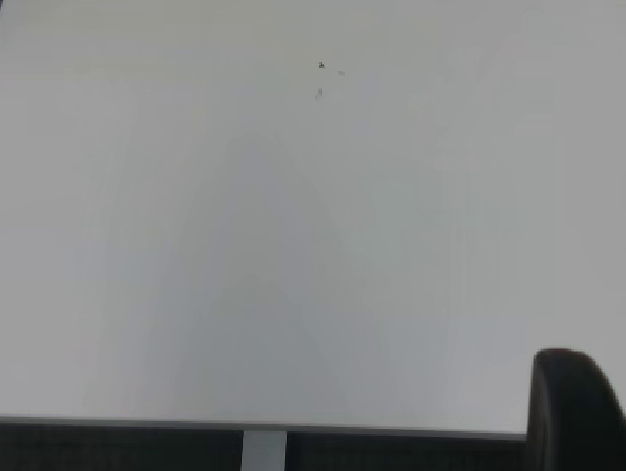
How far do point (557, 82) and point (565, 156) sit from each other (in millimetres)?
55

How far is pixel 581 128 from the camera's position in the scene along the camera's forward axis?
1.773 ft

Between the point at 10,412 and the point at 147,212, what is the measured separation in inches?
5.33

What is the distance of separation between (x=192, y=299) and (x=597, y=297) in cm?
23.3

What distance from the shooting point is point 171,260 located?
0.518 m

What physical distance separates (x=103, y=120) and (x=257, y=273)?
149 mm

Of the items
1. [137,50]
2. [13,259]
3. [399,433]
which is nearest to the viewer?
[399,433]

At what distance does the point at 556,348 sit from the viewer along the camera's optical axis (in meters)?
0.481

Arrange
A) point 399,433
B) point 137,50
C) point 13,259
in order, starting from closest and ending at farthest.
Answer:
1. point 399,433
2. point 13,259
3. point 137,50

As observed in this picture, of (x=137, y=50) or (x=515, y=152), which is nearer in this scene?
(x=515, y=152)

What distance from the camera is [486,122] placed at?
546 millimetres

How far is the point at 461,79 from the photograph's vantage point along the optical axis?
1.841 feet

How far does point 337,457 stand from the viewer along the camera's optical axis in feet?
4.069

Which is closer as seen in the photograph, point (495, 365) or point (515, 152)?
point (495, 365)

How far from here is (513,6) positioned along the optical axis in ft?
1.914

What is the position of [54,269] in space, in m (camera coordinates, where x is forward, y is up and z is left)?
(0.520, -0.020, 0.152)

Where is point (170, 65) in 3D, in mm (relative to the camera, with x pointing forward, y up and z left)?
(579, 113, 94)

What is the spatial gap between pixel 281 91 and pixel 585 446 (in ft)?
1.598

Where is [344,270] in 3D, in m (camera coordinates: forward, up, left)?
(0.508, -0.021, -0.018)

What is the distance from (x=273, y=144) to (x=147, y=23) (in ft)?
0.432

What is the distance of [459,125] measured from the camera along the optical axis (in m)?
0.546

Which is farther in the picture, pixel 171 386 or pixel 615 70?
pixel 615 70

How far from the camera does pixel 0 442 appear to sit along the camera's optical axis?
128.5 centimetres
